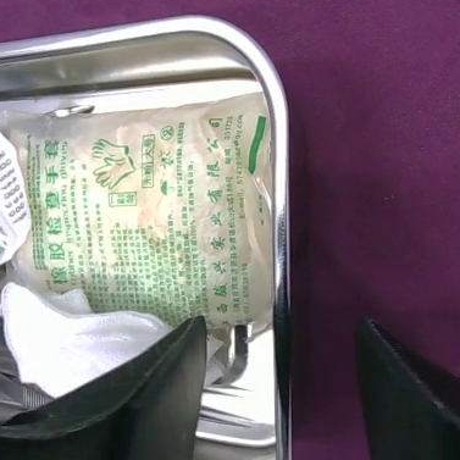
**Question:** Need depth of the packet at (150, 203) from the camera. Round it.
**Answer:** approximately 0.16 m

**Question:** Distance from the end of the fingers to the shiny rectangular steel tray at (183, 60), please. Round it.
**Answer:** approximately 0.10 m

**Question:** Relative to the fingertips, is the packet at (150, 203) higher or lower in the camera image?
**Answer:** higher

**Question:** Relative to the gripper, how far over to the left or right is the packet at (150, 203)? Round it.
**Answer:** left 0.04 m

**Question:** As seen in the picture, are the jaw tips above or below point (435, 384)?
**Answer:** above

